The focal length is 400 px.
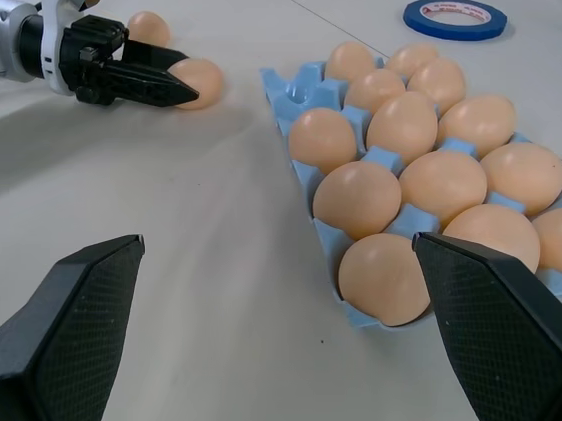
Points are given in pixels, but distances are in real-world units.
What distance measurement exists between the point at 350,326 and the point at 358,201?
65 mm

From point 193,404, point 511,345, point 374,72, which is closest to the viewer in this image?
point 511,345

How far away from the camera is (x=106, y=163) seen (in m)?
0.290

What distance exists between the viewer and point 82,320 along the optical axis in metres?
0.066

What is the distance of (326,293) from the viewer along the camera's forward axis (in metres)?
0.206

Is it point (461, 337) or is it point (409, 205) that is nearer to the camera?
point (461, 337)

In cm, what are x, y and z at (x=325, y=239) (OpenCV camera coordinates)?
(2.2, 1.5, 20.3)

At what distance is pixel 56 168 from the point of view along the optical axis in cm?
28.7

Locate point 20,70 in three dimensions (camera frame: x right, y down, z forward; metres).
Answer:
(-0.213, -0.115, 0.312)

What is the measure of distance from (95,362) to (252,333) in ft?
0.411

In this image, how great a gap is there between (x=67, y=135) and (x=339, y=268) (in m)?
0.255

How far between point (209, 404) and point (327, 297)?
77 mm

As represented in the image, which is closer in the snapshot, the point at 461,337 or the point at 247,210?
the point at 461,337

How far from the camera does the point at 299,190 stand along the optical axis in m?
0.267

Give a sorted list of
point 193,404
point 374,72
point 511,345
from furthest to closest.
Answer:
point 374,72 > point 193,404 > point 511,345

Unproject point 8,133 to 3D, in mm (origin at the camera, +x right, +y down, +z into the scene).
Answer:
(-229, -65, 320)

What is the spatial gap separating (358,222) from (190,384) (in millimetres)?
115

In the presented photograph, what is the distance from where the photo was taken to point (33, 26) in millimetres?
300

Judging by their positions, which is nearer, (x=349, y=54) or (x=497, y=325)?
(x=497, y=325)

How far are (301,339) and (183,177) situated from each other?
145 mm

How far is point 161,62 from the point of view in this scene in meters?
0.366

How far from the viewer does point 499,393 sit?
2.75 inches

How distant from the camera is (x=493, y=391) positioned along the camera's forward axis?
0.072 meters
